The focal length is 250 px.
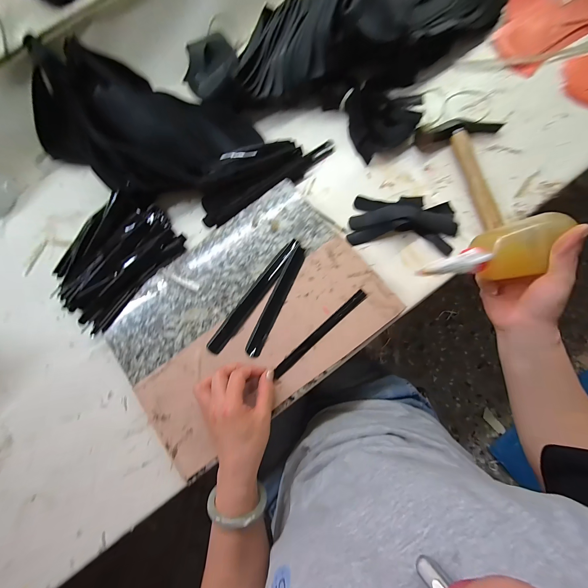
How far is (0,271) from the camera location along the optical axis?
442 millimetres

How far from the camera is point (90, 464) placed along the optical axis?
0.37 metres

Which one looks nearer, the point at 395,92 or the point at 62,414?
the point at 62,414

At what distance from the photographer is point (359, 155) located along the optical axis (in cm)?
43.3

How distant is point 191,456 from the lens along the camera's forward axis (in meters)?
0.33

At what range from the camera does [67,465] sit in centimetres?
37.5

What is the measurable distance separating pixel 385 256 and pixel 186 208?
35.2 cm

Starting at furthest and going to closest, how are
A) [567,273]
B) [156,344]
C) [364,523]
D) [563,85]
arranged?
[563,85]
[156,344]
[567,273]
[364,523]

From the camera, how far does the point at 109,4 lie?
43.6 centimetres

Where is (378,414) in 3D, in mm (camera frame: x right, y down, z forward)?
(132, 188, 389)

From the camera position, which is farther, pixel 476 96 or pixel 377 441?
pixel 476 96

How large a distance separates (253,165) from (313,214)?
0.441 ft

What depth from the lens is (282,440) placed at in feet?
1.44

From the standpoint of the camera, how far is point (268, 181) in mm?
429

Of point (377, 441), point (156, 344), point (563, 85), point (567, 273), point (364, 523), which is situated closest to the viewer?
point (364, 523)

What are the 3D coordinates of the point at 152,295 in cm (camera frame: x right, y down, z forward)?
(-22.1, 0.3, 38.9)

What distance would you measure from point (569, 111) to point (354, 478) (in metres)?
0.66

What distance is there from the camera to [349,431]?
0.37 m

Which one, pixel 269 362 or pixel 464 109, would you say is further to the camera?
pixel 464 109

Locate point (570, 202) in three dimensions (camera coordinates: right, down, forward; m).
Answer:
(1.300, -0.428, 1.174)

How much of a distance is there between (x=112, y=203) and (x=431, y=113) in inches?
22.25

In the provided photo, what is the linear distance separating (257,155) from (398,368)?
95.6cm

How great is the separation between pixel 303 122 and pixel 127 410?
56.8 cm
